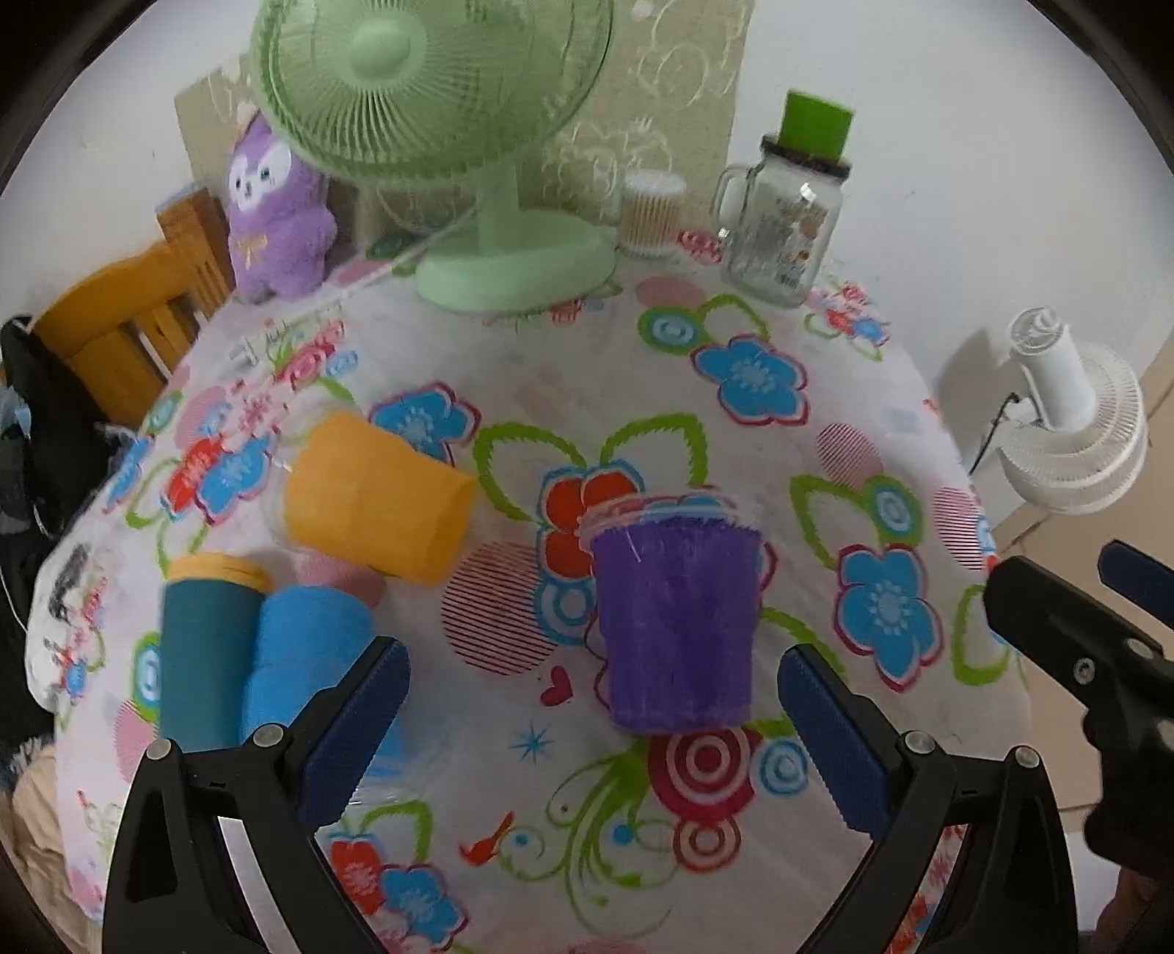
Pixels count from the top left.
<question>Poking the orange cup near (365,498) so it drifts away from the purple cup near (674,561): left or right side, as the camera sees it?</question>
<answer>Right.</answer>
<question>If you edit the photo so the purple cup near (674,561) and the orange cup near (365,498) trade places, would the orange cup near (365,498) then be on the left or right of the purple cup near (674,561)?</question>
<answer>Right.</answer>
